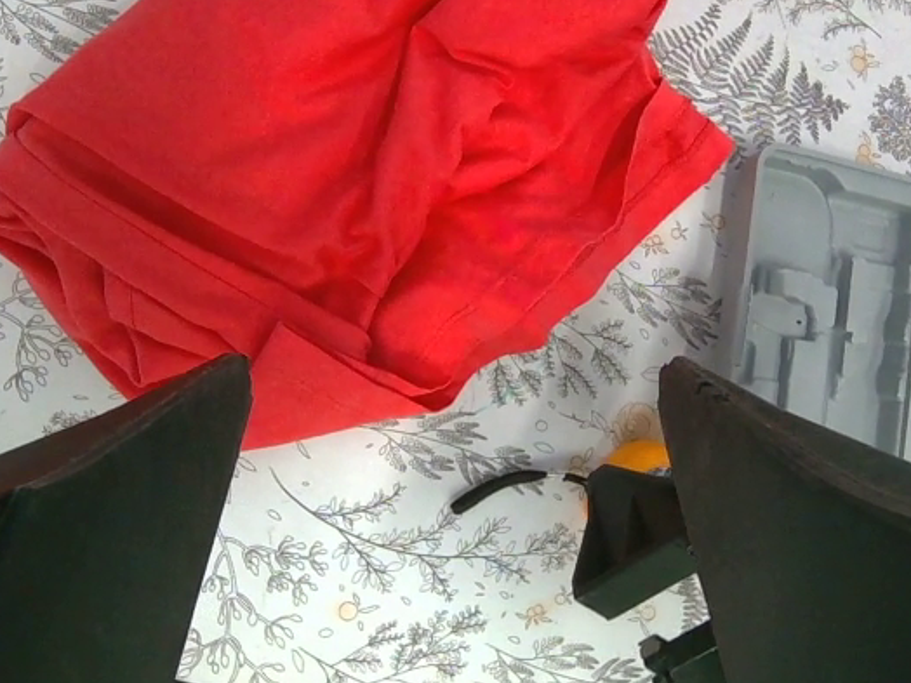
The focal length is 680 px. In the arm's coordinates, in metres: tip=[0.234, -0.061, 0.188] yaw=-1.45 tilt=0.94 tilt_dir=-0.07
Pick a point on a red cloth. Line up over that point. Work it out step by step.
Red cloth: at (381, 136)
Going straight down, the gripper lands at: (369, 339)
Offset right in the picture ≈ 0.005 m
Offset up in the picture ≈ 0.089 m
Picture right, in the arm's axes = (cos(yaw), sin(yaw)) = (cos(-1.45), sin(-1.45)) = (0.121, -0.993)
Picture up, in the arm's axes = (-sin(yaw), cos(yaw)) = (0.993, 0.121)
Move = offset right · picture right + offset up · picture up = 0.005 · (0.121, -0.993) + 0.089 · (0.993, 0.121) = (0.089, 0.006) m
Goal = tip + move = (0.234, -0.061) + (0.089, 0.006) = (0.323, -0.055) m
Length of the move = √(0.089² + 0.006²) = 0.089 m
Lined up already (within 0.02 m)? 0.089 ≥ 0.02, so no
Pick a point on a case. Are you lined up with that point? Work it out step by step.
Case: at (871, 318)
Going straight down, the gripper lands at: (369, 339)
Offset right in the picture ≈ 0.293 m
Offset up in the picture ≈ 0.008 m
Picture right, in the arm's axes = (cos(yaw), sin(yaw)) = (cos(-1.45), sin(-1.45)) = (0.121, -0.993)
Picture up, in the arm's axes = (-sin(yaw), cos(yaw)) = (0.993, 0.121)
Move = offset right · picture right + offset up · picture up = 0.293 · (0.121, -0.993) + 0.008 · (0.993, 0.121) = (0.043, -0.290) m
Goal = tip + move = (0.234, -0.061) + (0.043, -0.290) = (0.277, -0.351) m
Length of the move = √(0.043² + (-0.290)²) = 0.293 m
Lined up (within 0.02 m)? 0.293 ≥ 0.02, so no
